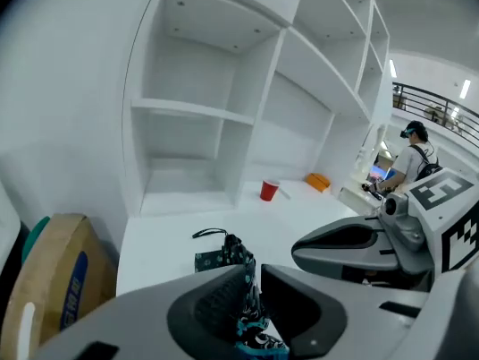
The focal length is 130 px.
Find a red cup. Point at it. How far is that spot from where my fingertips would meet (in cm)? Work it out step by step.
Where the fingertips would meet: pixel (262, 263), depth ≈ 11.0 cm
Red cup: pixel (268, 186), depth ≈ 49.9 cm
Forward = object depth - fingertip depth = 49.9 - 11.0 = 38.9 cm
Right of the fingertips ≈ 5.0 cm
Down from the fingertips ≈ -10.8 cm
Distance = √(forward² + right² + down²) = √(38.9² + 5.0² + (-10.8)²) = 40.7 cm
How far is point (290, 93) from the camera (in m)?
0.53
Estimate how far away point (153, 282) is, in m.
0.19
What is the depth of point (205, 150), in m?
0.51
